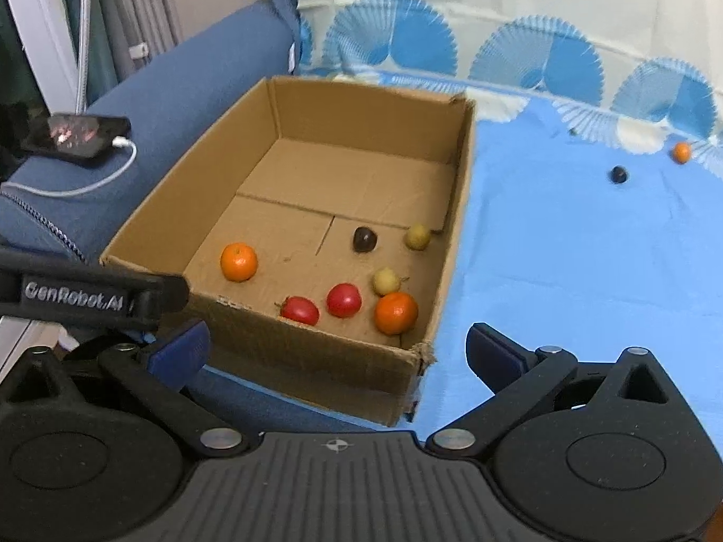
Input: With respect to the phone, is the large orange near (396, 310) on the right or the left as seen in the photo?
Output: Right
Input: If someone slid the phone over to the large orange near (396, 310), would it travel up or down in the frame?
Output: Down
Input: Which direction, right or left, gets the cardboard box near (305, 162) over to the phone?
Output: Left
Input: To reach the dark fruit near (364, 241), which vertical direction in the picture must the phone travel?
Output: Down
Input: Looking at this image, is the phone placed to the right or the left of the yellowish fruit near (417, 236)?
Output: Left
